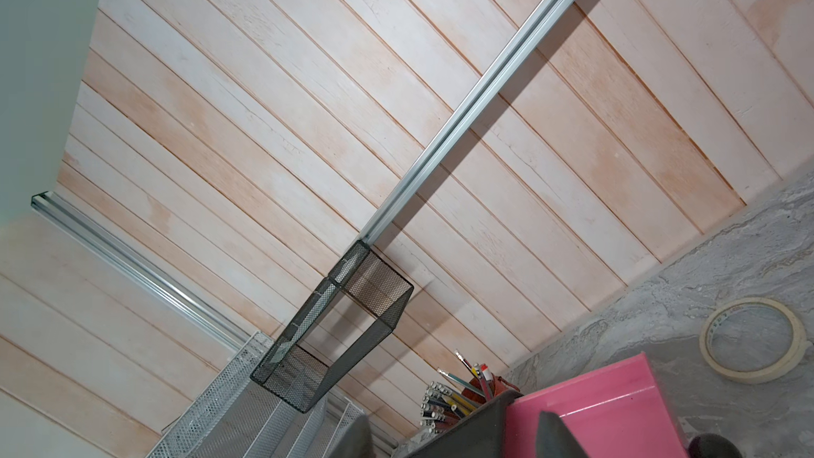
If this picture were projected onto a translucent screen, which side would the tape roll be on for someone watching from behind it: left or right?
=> left
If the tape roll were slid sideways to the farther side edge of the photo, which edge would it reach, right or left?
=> left
